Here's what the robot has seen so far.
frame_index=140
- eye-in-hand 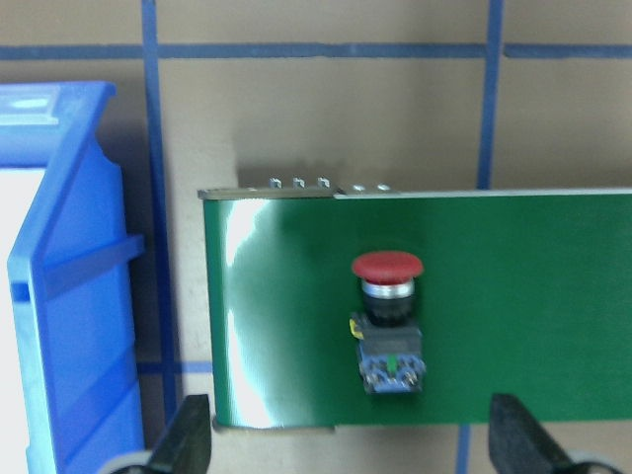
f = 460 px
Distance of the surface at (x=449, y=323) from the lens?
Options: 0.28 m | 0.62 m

0.28 m

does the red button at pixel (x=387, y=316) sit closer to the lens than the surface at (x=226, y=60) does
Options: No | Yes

Yes

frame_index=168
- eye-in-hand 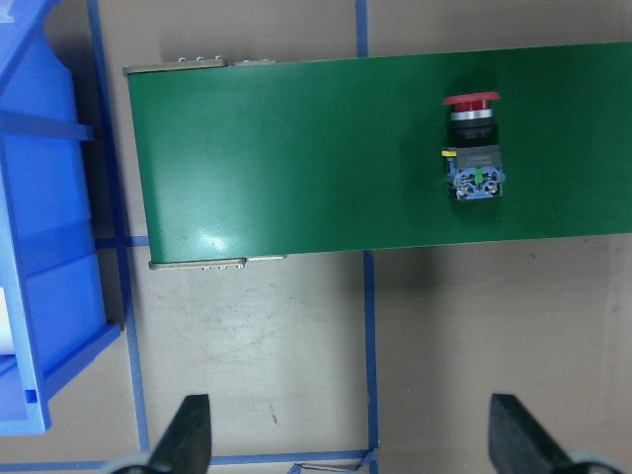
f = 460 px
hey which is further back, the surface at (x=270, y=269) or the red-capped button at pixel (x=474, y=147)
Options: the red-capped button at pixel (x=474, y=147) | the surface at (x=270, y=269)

the surface at (x=270, y=269)

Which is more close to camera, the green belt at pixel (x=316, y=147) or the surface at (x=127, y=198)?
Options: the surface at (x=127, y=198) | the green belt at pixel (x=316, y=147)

the green belt at pixel (x=316, y=147)

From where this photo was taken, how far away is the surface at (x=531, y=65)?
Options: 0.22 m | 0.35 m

0.35 m

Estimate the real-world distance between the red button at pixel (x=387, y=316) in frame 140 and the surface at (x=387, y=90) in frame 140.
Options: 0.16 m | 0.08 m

0.16 m

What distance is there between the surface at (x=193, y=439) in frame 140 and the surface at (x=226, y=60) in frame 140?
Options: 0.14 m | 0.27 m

0.27 m

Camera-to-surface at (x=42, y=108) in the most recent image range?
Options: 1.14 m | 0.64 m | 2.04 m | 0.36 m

0.36 m

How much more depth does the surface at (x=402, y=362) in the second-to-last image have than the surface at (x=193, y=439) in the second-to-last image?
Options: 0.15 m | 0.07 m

0.15 m

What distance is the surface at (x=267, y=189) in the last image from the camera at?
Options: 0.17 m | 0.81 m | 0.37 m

0.37 m

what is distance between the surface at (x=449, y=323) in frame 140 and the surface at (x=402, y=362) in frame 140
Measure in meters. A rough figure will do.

0.04 m

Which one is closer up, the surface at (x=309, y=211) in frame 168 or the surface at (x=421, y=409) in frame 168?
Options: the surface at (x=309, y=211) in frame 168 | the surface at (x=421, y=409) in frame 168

the surface at (x=309, y=211) in frame 168

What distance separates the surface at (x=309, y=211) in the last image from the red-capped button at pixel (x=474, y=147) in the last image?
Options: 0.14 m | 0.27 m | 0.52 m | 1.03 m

0.14 m

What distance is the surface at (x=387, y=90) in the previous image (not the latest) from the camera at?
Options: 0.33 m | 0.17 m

0.33 m

